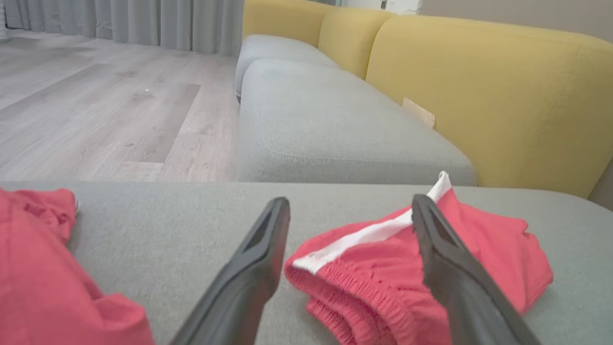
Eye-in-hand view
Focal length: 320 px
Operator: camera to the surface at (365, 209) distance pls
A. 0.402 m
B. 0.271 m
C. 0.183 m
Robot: A
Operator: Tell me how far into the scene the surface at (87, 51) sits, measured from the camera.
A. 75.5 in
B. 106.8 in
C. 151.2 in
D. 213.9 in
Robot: B
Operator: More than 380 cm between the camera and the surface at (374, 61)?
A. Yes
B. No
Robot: B
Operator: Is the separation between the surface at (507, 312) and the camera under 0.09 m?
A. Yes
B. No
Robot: A
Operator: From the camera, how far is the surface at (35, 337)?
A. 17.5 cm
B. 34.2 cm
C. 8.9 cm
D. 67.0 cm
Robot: A
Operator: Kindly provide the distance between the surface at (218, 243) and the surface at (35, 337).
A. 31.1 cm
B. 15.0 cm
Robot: B
